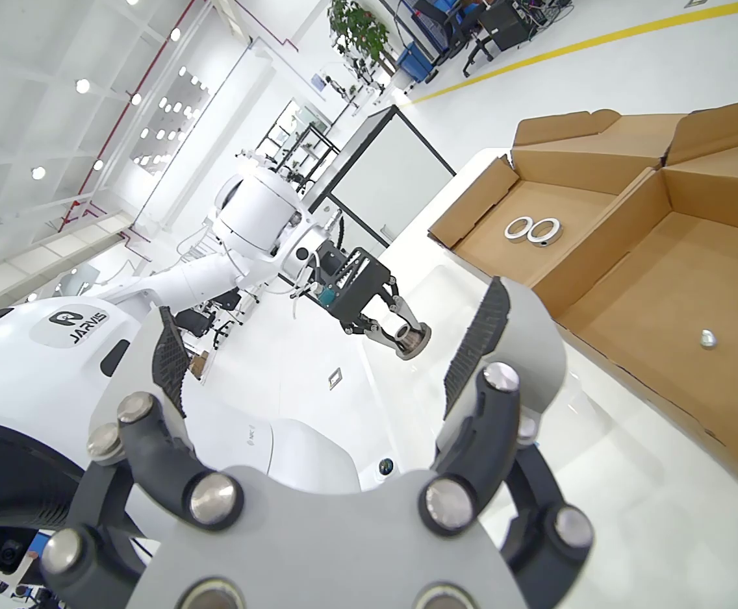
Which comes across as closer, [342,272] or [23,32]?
[342,272]

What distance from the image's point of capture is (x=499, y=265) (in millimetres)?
563

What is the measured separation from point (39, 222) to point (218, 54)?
13.631 ft

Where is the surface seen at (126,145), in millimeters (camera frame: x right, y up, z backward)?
(-4231, 2763, -4780)

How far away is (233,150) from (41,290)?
417.2 centimetres

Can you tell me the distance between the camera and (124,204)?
5192 mm

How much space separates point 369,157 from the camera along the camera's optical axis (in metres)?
1.04

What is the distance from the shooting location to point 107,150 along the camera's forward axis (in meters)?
4.75

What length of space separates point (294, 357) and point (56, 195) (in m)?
5.36

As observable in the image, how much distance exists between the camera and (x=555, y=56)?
2322 mm

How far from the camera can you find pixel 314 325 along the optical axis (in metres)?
2.92

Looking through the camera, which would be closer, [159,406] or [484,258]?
[159,406]

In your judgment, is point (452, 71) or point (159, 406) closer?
point (159, 406)

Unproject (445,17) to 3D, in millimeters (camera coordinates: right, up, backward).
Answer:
(896, 3312, -3384)

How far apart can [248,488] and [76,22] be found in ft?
18.32

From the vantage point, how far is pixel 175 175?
5.18 metres

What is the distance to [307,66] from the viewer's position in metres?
4.98

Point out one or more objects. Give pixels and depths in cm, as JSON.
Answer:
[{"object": "bushing", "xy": [412, 340], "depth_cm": 39.0}]
